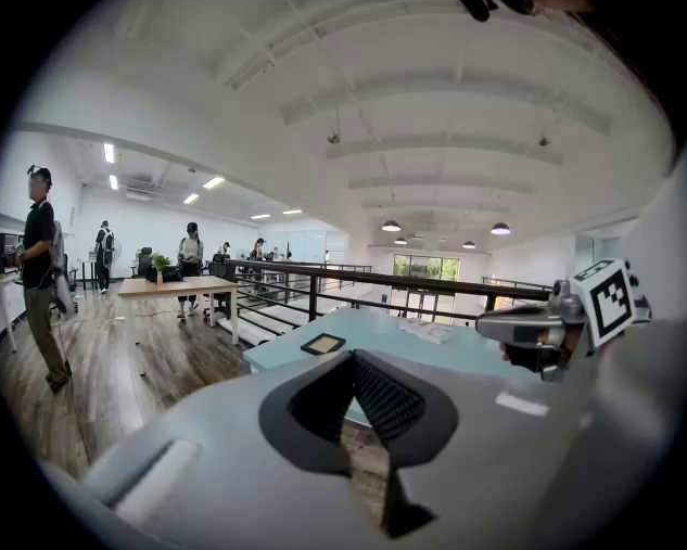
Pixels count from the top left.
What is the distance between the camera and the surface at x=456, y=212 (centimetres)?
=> roughly 432.9 centimetres
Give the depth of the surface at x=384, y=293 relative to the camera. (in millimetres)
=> roughly 6924 millimetres
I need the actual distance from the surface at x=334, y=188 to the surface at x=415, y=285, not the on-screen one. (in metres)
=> roughly 3.728 metres
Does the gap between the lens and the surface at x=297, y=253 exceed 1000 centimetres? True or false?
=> false
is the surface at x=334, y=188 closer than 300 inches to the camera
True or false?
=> true
